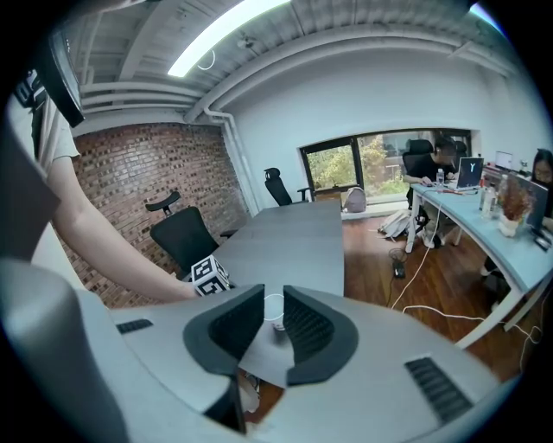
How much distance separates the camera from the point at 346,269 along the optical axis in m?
1.223

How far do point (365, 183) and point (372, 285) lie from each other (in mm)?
1700

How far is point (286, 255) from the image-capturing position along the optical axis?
1.972 ft

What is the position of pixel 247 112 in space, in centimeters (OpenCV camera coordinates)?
(-51.4, -186.2, 186.3)

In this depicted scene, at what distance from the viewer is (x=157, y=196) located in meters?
1.250

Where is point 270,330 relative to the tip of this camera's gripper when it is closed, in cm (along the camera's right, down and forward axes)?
(-1.3, 26.0, 19.8)

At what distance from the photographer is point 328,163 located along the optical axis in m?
2.030

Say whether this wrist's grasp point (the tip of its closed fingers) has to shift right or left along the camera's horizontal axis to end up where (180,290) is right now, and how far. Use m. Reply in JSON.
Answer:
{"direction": "left", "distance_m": 0.217}

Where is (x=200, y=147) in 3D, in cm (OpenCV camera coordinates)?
(-126.7, -118.1, 180.6)

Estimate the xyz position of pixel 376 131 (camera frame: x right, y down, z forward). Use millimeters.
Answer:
(1531, -1351, 1503)

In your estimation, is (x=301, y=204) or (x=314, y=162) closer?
(x=301, y=204)

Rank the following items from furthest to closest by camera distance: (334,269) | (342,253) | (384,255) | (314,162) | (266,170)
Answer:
(314,162)
(266,170)
(384,255)
(342,253)
(334,269)

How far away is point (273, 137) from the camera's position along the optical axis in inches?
76.89

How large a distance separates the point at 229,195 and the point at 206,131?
4.177 ft

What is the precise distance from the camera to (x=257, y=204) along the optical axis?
246.7 centimetres

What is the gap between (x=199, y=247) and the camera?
3.679 feet

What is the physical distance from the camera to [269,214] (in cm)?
121.7

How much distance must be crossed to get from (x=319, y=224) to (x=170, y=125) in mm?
2336

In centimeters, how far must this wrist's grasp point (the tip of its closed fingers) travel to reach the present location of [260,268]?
49.4

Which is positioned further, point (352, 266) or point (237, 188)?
point (237, 188)

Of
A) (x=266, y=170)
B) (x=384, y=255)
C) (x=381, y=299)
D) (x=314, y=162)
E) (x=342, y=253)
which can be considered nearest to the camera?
(x=342, y=253)

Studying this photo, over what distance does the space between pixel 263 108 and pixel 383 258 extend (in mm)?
2702

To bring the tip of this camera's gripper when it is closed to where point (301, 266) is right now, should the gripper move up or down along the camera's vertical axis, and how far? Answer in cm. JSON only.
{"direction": "down", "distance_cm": 13.9}

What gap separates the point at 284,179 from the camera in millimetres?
2249

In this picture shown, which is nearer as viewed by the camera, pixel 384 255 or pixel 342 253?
pixel 342 253

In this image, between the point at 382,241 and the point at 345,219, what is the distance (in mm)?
778

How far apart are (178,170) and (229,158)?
3.701 feet
